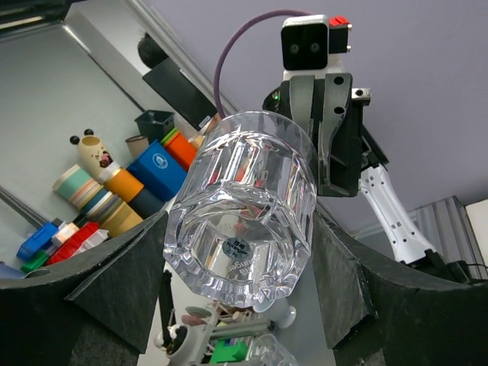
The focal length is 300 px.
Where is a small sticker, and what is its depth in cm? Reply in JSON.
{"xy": [236, 248], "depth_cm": 14.0}
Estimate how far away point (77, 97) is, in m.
2.622
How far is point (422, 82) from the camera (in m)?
0.599
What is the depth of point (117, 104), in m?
2.866
